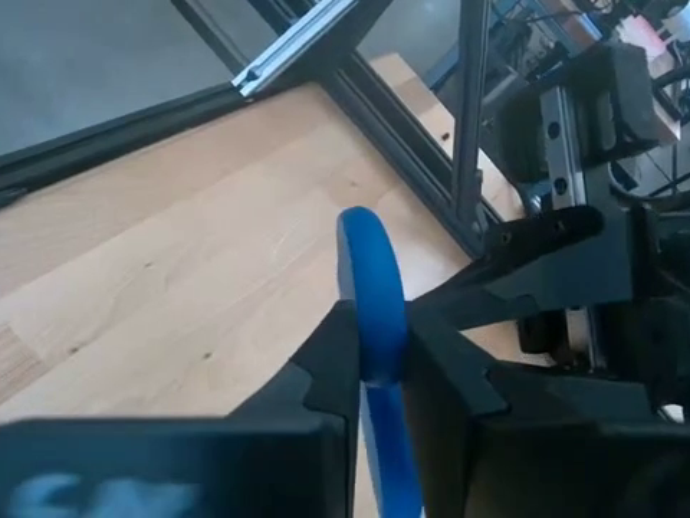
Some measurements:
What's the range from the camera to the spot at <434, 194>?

0.491m

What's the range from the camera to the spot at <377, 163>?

0.479m

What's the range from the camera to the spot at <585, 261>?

0.152m

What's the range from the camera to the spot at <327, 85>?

0.482m

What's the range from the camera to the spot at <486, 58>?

0.399m

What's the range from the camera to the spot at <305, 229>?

0.381m

